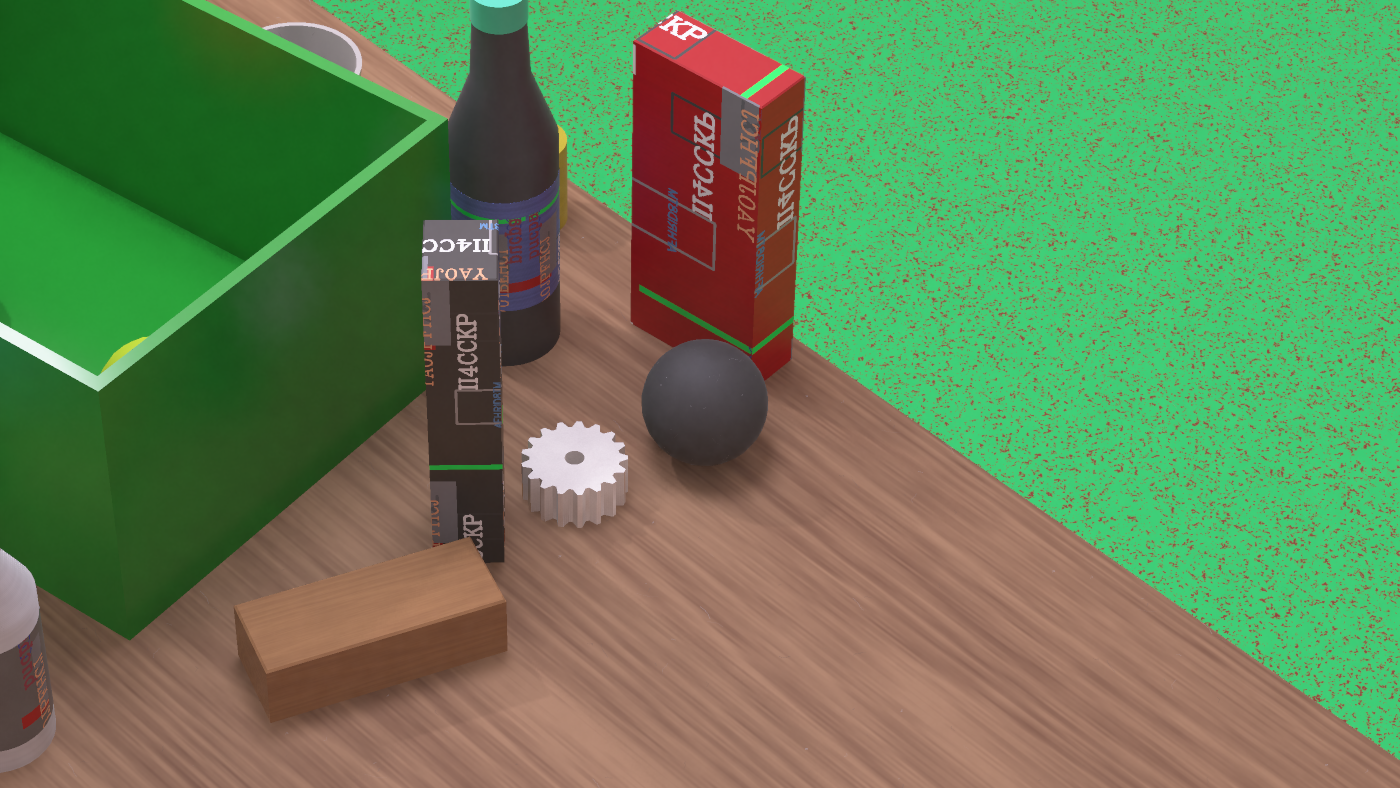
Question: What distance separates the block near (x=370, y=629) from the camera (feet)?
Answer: 5.8 ft

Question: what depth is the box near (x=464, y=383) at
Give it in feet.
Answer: 5.8 ft

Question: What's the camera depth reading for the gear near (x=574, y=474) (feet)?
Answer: 6.1 ft

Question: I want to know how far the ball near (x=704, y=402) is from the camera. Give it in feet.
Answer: 6.1 ft

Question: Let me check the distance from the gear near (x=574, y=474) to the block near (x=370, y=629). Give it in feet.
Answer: 0.5 ft

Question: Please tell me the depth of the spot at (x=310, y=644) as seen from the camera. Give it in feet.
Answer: 5.8 ft

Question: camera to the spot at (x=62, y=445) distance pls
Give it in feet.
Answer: 5.7 ft

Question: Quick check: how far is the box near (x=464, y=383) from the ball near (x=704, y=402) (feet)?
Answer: 0.5 ft

